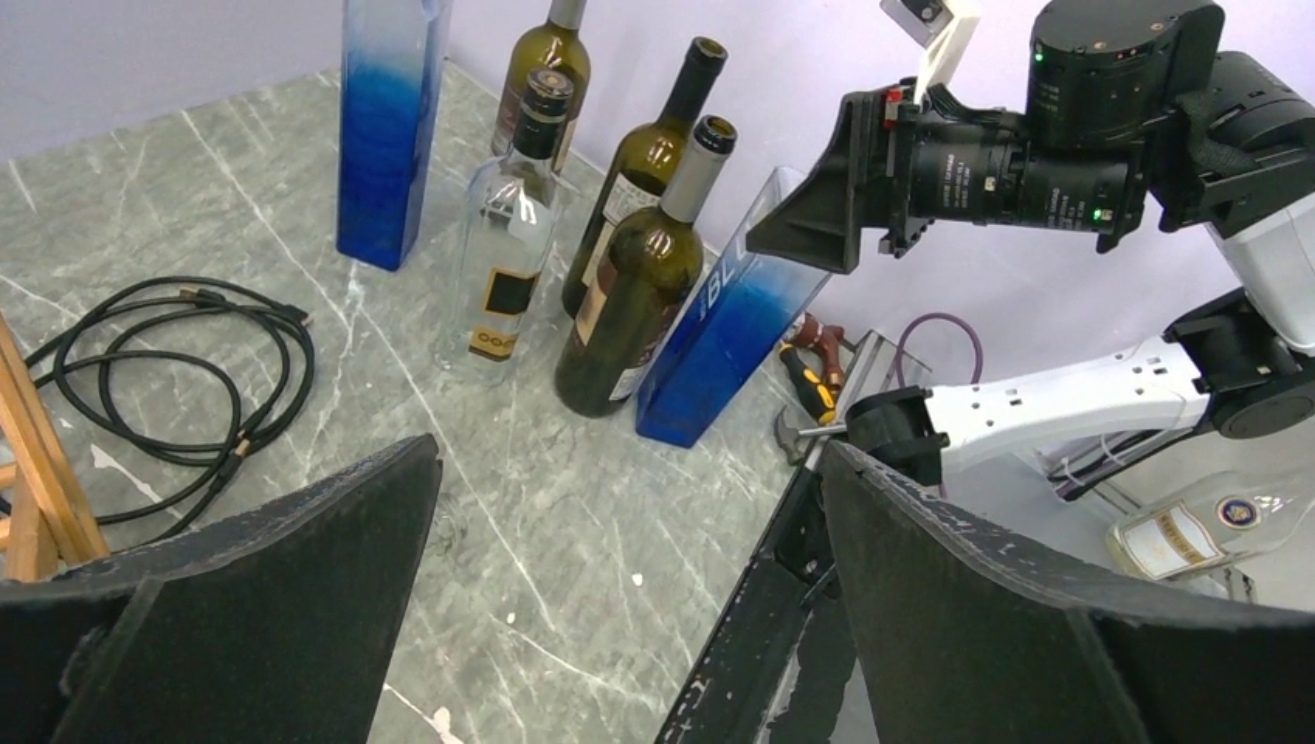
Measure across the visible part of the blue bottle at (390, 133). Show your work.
True span ~ 6.9 cm
Edge pixels: (340, 130), (431, 136)
Span in pixels = sqrt((431 - 340)**2 + (136 - 130)**2) = 91 px
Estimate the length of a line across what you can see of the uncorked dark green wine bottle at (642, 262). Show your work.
True span ~ 6.9 cm
Edge pixels: (608, 245), (692, 287)
Span in pixels = sqrt((692 - 608)**2 + (287 - 245)**2) = 94 px
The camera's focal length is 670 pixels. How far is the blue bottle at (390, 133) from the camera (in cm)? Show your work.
Distance = focal length * true span / span in pixels = 670 * 6.9 / 91 = 50.8 cm
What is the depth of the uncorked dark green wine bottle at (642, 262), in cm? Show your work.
Distance = focal length * true span / span in pixels = 670 * 6.9 / 94 = 49.2 cm
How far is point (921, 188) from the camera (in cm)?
38.0
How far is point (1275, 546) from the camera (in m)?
0.66
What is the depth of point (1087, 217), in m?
0.35
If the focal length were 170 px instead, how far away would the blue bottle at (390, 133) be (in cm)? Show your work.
Distance = focal length * true span / span in pixels = 170 * 6.9 / 91 = 12.9 cm
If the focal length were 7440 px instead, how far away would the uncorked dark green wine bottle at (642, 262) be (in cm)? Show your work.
Distance = focal length * true span / span in pixels = 7440 * 6.9 / 94 = 546.1 cm
